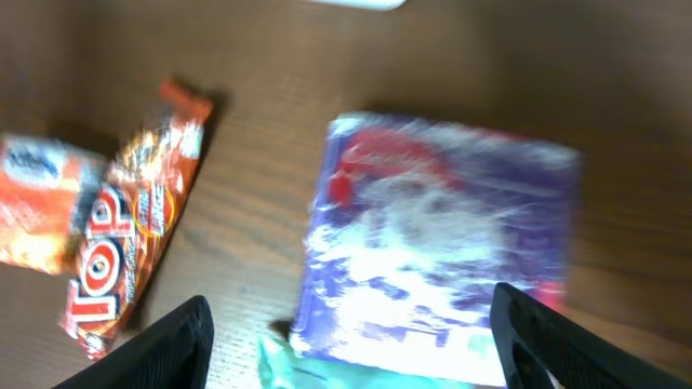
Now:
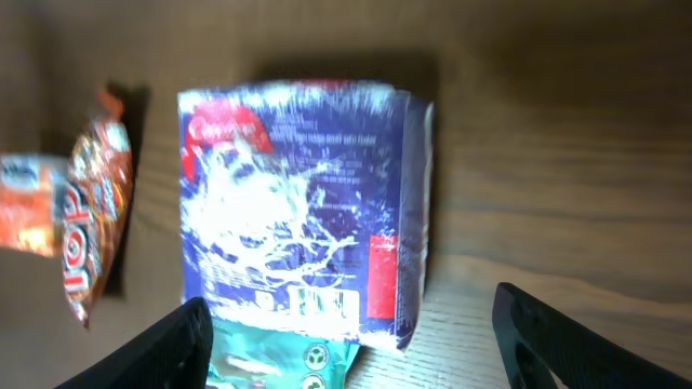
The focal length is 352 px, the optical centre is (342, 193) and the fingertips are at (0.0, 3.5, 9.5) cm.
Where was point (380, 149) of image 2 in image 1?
[553, 203]
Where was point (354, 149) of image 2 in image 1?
[535, 199]
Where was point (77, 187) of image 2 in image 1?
[117, 191]
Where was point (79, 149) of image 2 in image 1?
[136, 147]
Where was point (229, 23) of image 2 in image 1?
[340, 51]
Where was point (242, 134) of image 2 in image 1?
[422, 167]
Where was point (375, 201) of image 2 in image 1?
[550, 250]
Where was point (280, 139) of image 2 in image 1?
[464, 179]
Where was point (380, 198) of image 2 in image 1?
[554, 248]
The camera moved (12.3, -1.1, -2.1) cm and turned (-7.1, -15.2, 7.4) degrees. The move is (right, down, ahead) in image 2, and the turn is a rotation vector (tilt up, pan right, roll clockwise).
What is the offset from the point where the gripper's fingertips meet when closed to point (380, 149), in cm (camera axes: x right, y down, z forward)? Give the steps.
Match in image 1: (553, 203)
Lens distortion: small
Corrected for the turn = (553, 203) rotated by (7.1, 15.2, -7.4) degrees = (708, 115)
Parallax in x = 708 - 380 = 328 px
Pixels from centre = 708 - 342 = 366 px
Depth = (focal length × move right - pixels from centre × move ahead) / parallax = (352 × 12.3 - 366 × (-2.1)) / 328 = (4329.6 - (-768.6)) / 328 = 5098.2 / 328 = 15.5 cm
Right of the camera = (x - centre x) × depth / focal length = (380 - 342) × 15.5 / 352 = 1.7 cm
Down from the camera = (y - centre y) × depth / focal length = (149 - 193) × 15.5 / 352 = -1.9 cm
From the fingertips = (right, down, depth) - fingertips = (1.7, -1.9, 15.5) - (0.0, 3.5, 9.5) = (1.7, -5.4, 6.0) cm
Between the fingers? no
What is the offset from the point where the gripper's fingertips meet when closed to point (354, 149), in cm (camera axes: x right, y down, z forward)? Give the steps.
Match in image 1: (535, 199)
Lens distortion: small
Corrected for the turn = (535, 199) rotated by (7.1, 15.2, -7.4) degrees = (680, 114)
Parallax in x = 680 - 354 = 326 px
Pixels from centre = 680 - 342 = 338 px
Depth = (focal length × move right - pixels from centre × move ahead) / parallax = (352 × 12.3 - 338 × (-2.1)) / 326 = (4329.6 - (-709.8)) / 326 = 5039.4 / 326 = 15.5 cm
Right of the camera = (x - centre x) × depth / focal length = (354 - 342) × 15.5 / 352 = 0.5 cm
Down from the camera = (y - centre y) × depth / focal length = (149 - 193) × 15.5 / 352 = -1.9 cm
From the fingertips = (right, down, depth) - fingertips = (0.5, -1.9, 15.5) - (0.0, 3.5, 9.5) = (0.5, -5.4, 6.0) cm
Between the fingers? no
